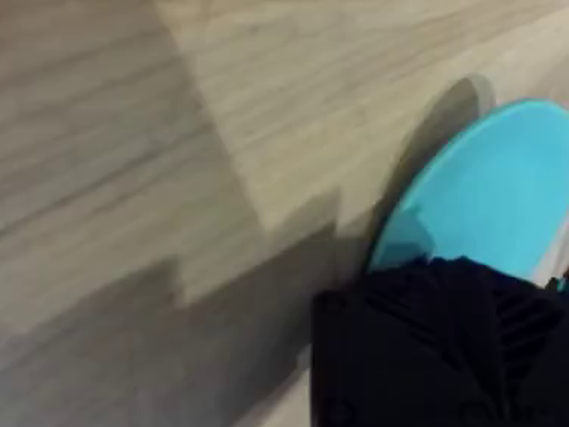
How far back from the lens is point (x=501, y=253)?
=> 209 millimeters.
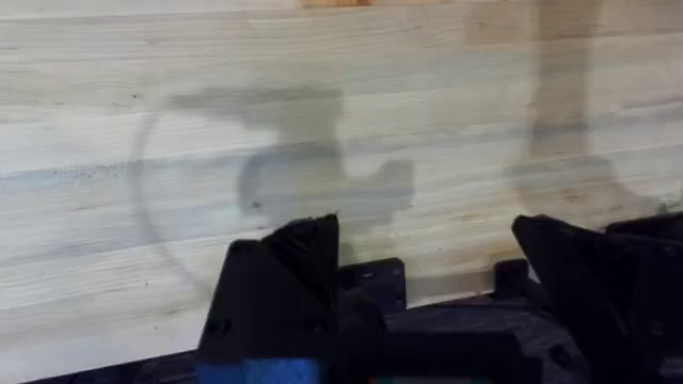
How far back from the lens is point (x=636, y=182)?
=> 529 millimeters.
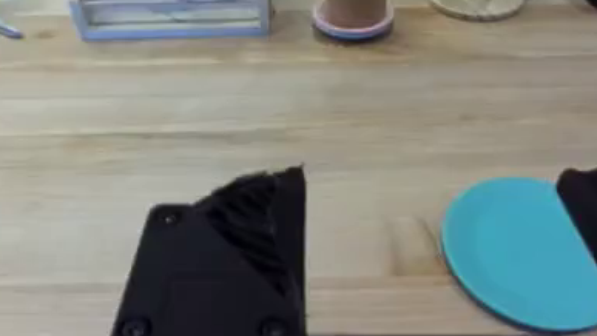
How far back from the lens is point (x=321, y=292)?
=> 346 millimeters.
